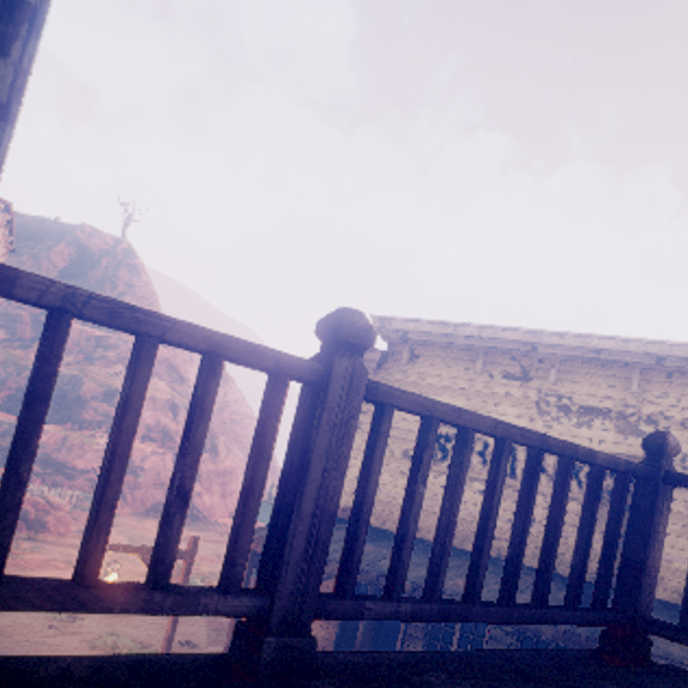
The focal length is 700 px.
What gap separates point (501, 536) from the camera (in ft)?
43.7

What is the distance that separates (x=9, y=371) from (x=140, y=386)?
4950 cm

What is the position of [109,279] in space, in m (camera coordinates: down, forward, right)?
(-5.01, 67.40, -19.49)

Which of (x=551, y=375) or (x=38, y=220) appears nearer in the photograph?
(x=551, y=375)

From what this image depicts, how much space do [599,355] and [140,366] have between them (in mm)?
12303

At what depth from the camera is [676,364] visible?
11989 mm

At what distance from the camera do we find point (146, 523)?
125 ft

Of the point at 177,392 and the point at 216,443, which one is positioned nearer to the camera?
the point at 216,443

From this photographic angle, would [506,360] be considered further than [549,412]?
Yes

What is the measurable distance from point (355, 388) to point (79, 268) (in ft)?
228

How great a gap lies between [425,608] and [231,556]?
748 mm

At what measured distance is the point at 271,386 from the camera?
215cm

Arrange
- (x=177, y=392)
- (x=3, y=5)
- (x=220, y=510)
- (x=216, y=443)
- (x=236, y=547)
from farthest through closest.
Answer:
(x=177, y=392), (x=216, y=443), (x=220, y=510), (x=236, y=547), (x=3, y=5)

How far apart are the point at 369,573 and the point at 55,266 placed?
59.7 meters

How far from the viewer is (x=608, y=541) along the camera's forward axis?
2995 millimetres

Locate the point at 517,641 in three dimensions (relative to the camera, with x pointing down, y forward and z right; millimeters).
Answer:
(5744, 12492, 3315)

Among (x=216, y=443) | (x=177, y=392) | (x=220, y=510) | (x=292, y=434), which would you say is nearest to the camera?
(x=292, y=434)

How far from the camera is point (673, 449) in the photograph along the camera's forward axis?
3.15 metres

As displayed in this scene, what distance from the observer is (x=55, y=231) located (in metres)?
70.0

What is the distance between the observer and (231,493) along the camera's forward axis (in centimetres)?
4863

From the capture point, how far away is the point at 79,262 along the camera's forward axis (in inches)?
2686

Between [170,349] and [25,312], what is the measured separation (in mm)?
10577

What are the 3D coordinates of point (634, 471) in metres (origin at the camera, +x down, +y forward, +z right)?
(0.60, 3.02, 1.36)
